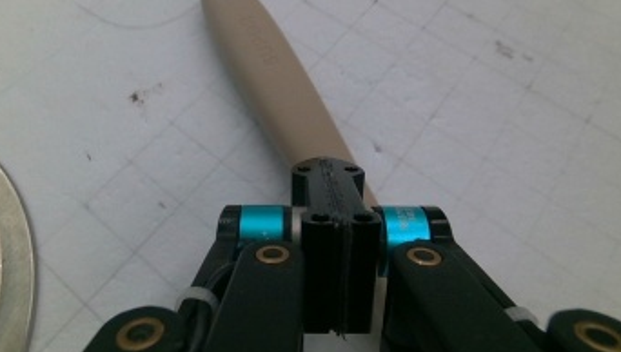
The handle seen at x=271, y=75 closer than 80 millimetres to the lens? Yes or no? No.
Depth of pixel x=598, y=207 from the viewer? About 13.8 centimetres.
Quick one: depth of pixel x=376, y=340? About 11.3 centimetres.
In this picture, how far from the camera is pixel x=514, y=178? About 13.9 centimetres.
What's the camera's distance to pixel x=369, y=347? About 11.2 centimetres.
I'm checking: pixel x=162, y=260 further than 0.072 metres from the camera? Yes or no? Yes.
